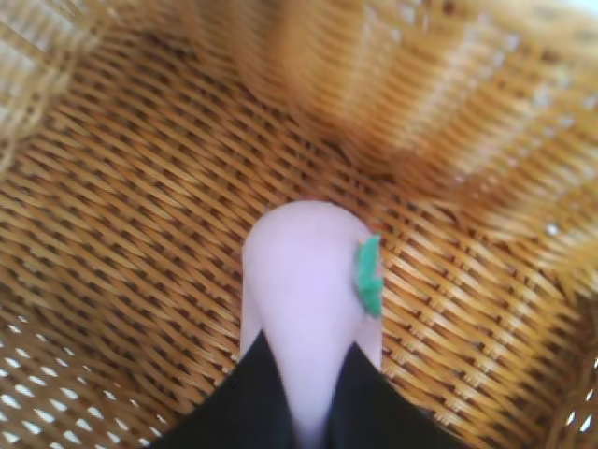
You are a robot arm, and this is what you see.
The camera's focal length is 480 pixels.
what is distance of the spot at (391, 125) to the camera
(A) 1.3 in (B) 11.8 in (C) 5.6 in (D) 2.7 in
(C)
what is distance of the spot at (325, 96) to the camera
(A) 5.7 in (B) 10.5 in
(A)
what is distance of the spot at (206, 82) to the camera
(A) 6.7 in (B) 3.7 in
(A)
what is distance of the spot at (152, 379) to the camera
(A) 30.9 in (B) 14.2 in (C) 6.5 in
(C)
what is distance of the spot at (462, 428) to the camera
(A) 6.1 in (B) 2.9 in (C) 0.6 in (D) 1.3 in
(A)
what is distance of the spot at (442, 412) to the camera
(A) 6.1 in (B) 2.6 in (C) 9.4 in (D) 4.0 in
(A)
